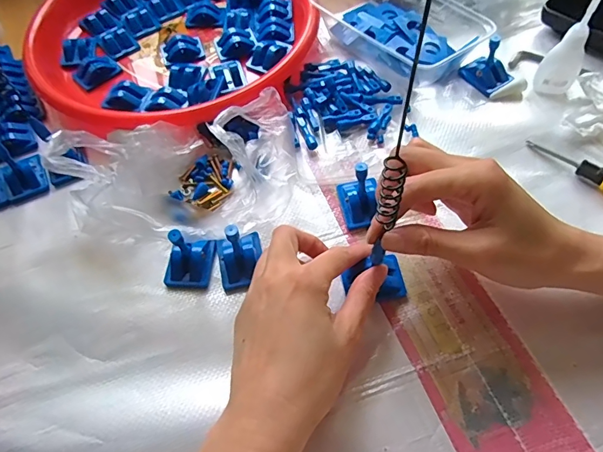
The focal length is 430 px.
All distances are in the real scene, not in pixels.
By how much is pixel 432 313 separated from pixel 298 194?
0.147m

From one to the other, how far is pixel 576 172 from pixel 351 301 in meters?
0.234

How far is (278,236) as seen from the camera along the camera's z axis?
30.4 cm

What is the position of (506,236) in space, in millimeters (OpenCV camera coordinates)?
(120, 6, 253)

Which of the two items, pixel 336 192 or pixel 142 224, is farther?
pixel 336 192

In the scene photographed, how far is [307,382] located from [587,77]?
386 millimetres

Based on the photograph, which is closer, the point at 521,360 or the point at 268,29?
the point at 521,360

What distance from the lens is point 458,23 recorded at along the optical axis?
0.461m

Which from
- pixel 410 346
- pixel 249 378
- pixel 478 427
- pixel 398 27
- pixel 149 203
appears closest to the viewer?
pixel 249 378

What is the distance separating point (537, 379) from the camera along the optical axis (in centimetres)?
27.8

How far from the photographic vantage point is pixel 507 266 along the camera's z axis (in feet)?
0.838

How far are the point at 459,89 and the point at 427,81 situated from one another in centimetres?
3.4

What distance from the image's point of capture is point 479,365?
0.285 metres

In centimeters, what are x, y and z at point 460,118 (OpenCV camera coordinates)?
(15.6, -10.5, 42.3)

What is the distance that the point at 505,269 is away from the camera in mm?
256

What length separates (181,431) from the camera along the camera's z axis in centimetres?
27.1

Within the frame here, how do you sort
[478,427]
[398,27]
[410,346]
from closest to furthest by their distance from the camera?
[478,427] → [410,346] → [398,27]

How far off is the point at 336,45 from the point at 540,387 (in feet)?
1.236

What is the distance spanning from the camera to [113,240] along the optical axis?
337 millimetres

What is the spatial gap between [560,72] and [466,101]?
0.083m

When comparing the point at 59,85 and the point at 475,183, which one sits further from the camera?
the point at 59,85

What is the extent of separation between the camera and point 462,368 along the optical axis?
0.939ft

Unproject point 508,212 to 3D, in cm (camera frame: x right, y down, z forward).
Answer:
(12.0, -0.8, 25.2)
